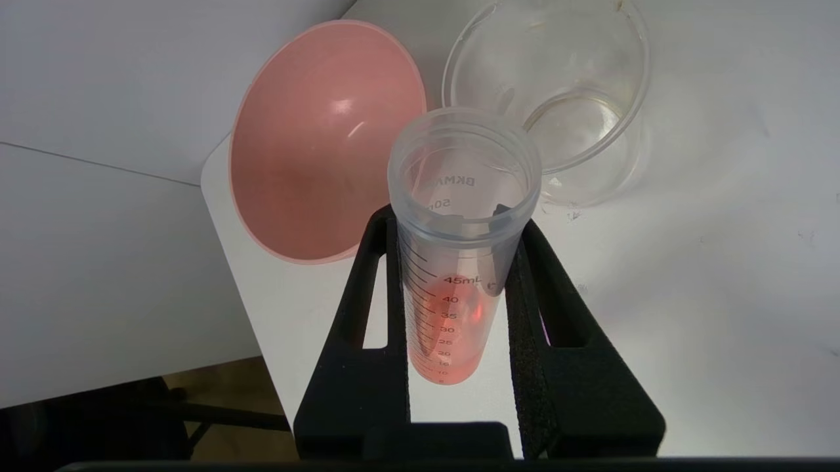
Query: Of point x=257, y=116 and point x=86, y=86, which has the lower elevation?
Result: point x=257, y=116
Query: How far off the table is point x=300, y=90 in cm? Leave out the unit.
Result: 4.8
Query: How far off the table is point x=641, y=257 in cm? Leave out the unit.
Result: 0.0
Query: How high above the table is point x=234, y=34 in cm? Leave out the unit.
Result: 6.0
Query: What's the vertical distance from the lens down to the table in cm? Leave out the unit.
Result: 26.7
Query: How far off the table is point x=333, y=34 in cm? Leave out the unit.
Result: 7.0
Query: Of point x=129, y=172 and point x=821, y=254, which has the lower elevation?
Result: point x=821, y=254
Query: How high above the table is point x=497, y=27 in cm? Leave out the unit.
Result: 9.8
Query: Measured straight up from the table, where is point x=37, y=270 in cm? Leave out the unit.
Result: 7.4
